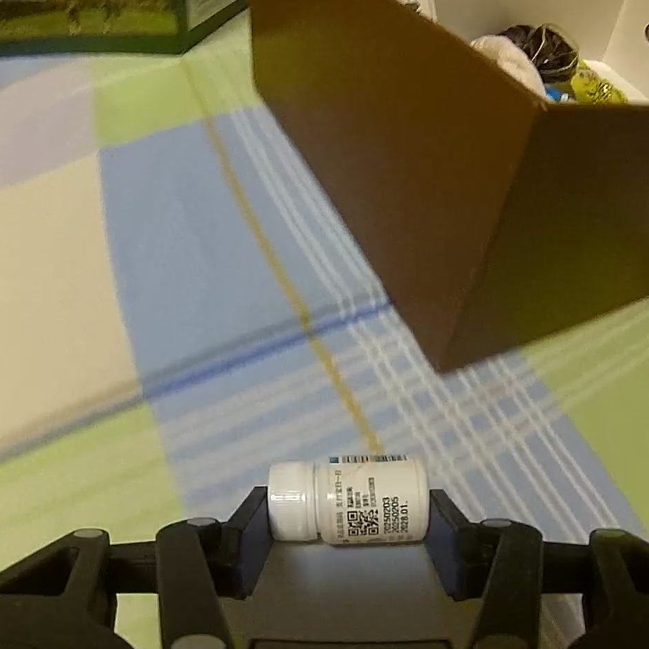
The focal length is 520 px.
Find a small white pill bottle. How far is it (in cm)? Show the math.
Pixel: (343, 500)
Edge pixels: (268, 501), (428, 498)
Apparent span = √((428 − 268)² + (501 − 498)²) = 160 px
Physical span ≈ 4.5 cm
Depth = focal length × physical span / apparent span = 520 × 4.5 / 160 = 14.6 cm
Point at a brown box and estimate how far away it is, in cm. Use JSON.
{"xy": [504, 214], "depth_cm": 12.8}
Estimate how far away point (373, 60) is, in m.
0.154
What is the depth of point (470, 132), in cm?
12.5
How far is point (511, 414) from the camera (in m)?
0.194
